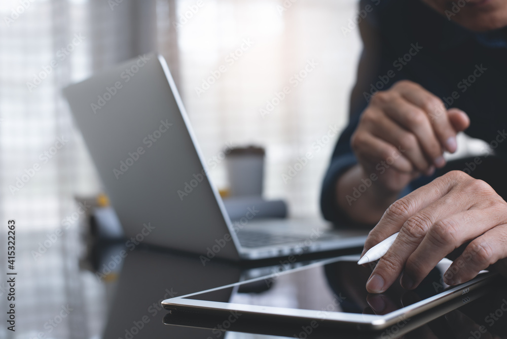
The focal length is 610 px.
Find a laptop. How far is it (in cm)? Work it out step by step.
Position in the image: (175, 173)
Endpoints: (69, 86), (278, 257)
Span in pixels = sqrt((278 - 69)^2 + (257 - 86)^2) = 270 px
Actual span ≈ 25.9 cm
Distance from the camera = focal length * actual span / span in pixels = 610 * 25.9 / 270 = 58.5 cm
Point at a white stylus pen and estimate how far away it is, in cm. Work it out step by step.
Position in the image: (377, 250)
Endpoints: (358, 264), (399, 232)
Span in pixels = sqrt((399 - 358)^2 + (264 - 232)^2) = 52 px
Actual span ≈ 3.4 cm
Distance from the camera = focal length * actual span / span in pixels = 610 * 3.4 / 52 = 39.9 cm
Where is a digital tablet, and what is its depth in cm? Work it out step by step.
Position in the image: (319, 298)
Endpoints: (167, 308), (494, 280)
Span in pixels = sqrt((494 - 167)^2 + (308 - 280)^2) = 328 px
Actual span ≈ 20.2 cm
Distance from the camera = focal length * actual span / span in pixels = 610 * 20.2 / 328 = 37.6 cm
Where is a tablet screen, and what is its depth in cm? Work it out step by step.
Position in the image: (327, 291)
Endpoints: (187, 297), (447, 286)
Span in pixels = sqrt((447 - 187)^2 + (297 - 286)^2) = 260 px
Actual span ≈ 16.9 cm
Distance from the camera = focal length * actual span / span in pixels = 610 * 16.9 / 260 = 39.6 cm
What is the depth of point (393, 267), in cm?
38.7
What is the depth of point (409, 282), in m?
0.39
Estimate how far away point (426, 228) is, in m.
0.40
